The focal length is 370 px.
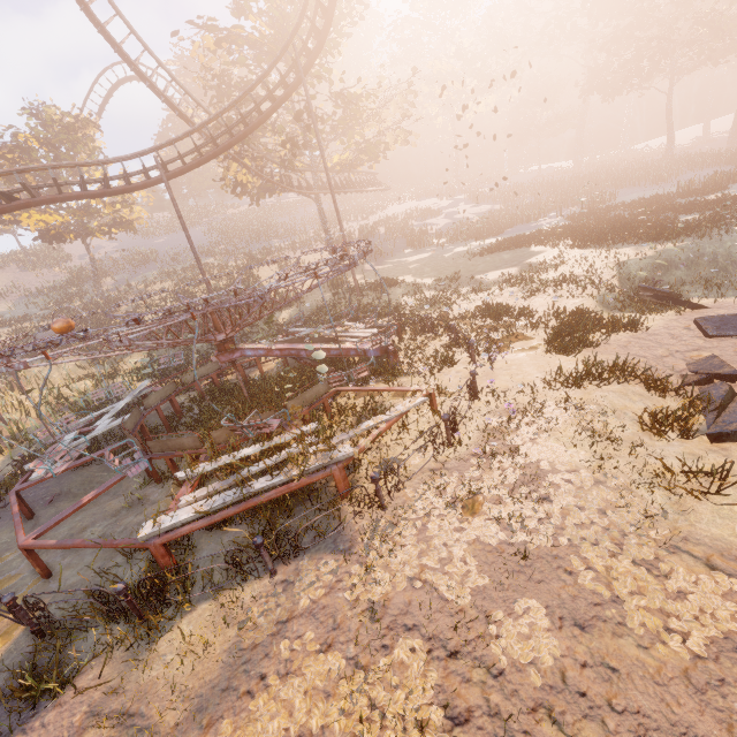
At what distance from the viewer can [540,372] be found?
9.34 meters

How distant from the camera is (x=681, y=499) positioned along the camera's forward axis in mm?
5422

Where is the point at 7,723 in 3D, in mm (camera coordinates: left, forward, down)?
(4474, 4566, 4402)

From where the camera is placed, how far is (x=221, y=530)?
685 centimetres

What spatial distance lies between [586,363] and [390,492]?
18.9 feet

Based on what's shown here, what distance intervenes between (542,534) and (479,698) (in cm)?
220

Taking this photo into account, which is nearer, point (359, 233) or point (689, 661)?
point (689, 661)

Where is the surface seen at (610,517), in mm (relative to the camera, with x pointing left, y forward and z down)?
(-3433, 5219, 2112)

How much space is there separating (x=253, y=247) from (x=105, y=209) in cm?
1412

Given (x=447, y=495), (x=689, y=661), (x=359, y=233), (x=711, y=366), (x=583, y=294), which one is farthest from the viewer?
(x=359, y=233)

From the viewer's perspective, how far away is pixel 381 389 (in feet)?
30.1

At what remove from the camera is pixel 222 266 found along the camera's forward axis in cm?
3825

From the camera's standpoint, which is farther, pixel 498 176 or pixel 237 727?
pixel 498 176

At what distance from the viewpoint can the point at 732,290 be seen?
38.7 feet

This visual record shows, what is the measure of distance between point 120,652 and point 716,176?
127 ft

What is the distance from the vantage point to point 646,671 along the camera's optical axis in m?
3.71

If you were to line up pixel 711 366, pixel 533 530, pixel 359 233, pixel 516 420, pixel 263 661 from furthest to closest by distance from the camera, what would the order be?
pixel 359 233 → pixel 711 366 → pixel 516 420 → pixel 533 530 → pixel 263 661

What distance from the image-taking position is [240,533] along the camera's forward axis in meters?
6.73

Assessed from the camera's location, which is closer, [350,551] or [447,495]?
[350,551]

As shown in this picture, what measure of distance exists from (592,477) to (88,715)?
746cm

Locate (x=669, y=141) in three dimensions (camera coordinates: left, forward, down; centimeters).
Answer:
(-3657, 4475, -2762)

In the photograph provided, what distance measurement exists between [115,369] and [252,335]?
31.8ft

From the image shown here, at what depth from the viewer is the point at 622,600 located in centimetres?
429
